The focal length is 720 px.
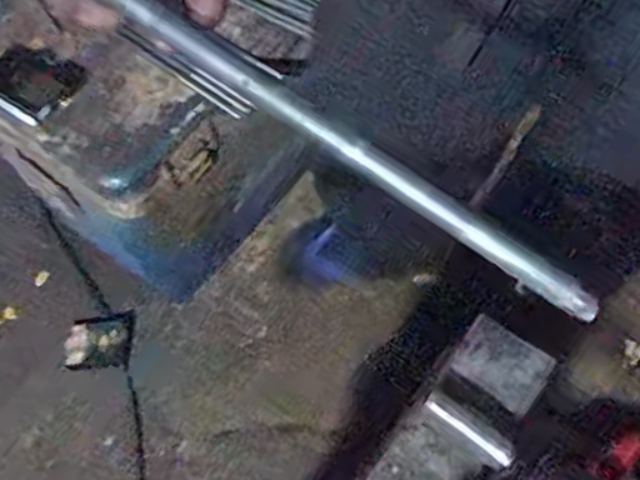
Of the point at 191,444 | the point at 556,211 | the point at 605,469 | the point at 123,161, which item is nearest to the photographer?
the point at 605,469

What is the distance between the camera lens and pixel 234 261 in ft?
3.666

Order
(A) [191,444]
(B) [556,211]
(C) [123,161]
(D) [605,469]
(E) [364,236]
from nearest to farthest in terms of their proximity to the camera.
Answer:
(D) [605,469]
(B) [556,211]
(C) [123,161]
(A) [191,444]
(E) [364,236]

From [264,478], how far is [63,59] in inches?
23.71

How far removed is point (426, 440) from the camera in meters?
0.304

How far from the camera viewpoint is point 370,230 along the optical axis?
1.121 meters

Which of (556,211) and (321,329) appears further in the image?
(321,329)

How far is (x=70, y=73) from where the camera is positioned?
2.640 ft

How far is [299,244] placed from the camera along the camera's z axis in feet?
3.718

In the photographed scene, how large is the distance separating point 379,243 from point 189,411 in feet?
1.245

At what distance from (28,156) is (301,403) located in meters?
0.504

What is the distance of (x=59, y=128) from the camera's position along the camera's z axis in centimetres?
77.0

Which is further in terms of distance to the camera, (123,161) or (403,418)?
(403,418)

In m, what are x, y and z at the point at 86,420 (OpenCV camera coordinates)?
(-0.328, 0.254, 1.003)

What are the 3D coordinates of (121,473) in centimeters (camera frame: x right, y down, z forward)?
(-27.0, 31.8, 97.4)

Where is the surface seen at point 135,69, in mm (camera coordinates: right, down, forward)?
(-207, -192, 803)

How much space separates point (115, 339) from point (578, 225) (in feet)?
2.746

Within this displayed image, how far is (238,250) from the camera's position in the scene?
1.123 metres

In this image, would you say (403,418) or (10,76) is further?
(403,418)

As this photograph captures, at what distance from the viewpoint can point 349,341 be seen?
1077 millimetres

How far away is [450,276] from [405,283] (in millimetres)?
67

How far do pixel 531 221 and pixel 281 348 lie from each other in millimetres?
754

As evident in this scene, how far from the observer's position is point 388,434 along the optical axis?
3.331 ft
